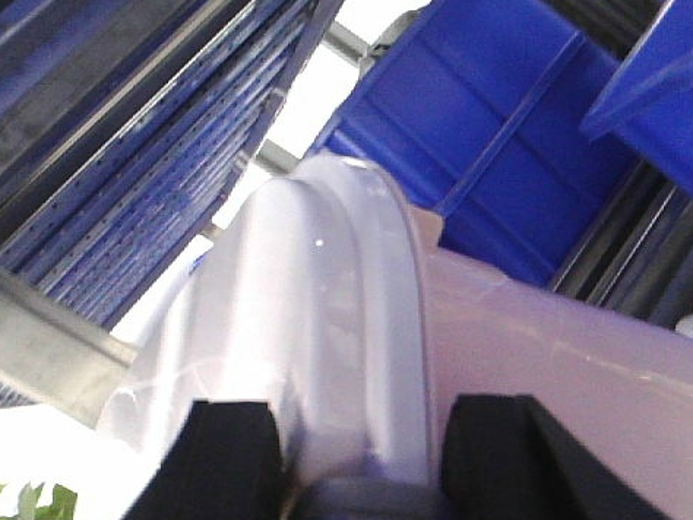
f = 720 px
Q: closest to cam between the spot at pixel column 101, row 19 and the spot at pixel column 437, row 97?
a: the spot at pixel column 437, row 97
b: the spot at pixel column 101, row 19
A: b
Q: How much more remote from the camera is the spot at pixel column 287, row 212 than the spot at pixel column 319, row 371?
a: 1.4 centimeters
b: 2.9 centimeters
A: b
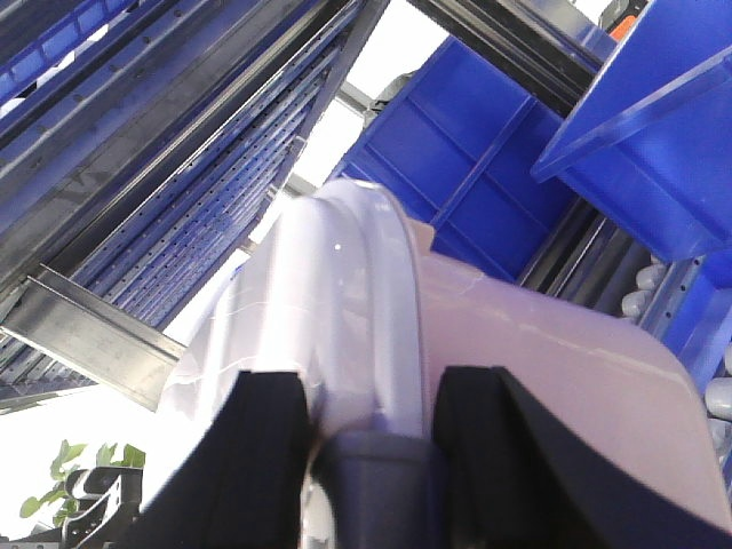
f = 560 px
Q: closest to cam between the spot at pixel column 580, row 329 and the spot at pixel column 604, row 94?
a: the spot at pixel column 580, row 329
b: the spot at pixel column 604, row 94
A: a
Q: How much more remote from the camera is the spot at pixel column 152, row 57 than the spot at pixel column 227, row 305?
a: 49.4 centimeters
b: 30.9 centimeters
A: b
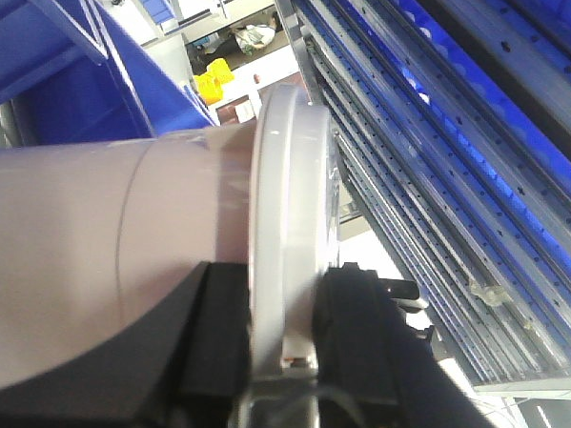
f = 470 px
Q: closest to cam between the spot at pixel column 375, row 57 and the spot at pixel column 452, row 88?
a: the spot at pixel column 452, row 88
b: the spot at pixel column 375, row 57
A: a
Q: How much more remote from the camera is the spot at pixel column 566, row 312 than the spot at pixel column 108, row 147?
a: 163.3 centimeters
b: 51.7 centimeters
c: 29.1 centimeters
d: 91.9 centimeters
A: b
